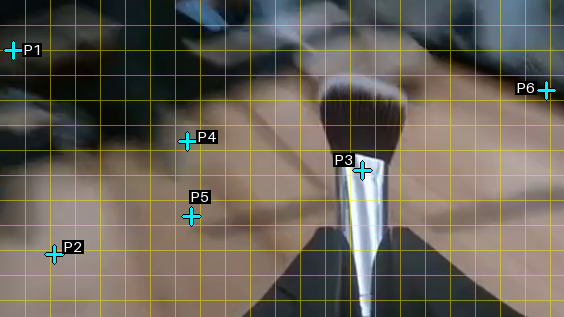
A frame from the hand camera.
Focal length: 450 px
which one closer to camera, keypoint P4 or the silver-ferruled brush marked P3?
silver-ferruled brush marked P3
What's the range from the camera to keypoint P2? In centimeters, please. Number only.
36.6
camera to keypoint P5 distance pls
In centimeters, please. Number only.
37.5
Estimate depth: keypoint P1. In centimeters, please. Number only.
16.8
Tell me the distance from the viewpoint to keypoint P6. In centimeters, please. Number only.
43.4
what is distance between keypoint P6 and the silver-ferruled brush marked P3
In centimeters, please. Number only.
41.1
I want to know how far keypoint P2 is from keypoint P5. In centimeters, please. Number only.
11.0
